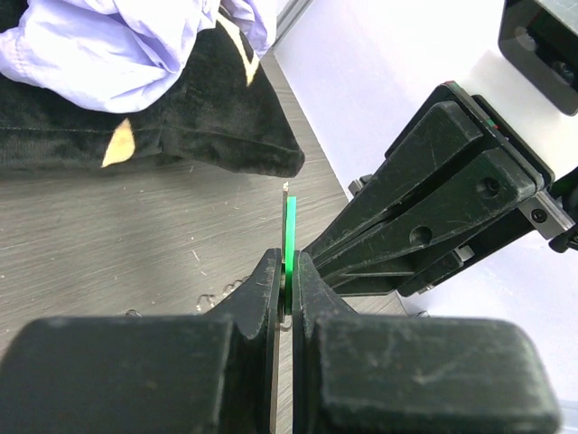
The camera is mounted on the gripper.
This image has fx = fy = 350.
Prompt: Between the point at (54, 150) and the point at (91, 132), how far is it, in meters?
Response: ~0.035 m.

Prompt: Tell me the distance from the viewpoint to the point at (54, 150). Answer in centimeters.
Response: ~31.4 cm.

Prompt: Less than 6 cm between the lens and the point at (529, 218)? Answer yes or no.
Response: No.

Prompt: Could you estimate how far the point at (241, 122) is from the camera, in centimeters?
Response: ~41.8 cm.

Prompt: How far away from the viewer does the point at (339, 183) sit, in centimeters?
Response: ~75.7 cm.

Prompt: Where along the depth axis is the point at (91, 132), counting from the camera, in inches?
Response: ~12.9 in.

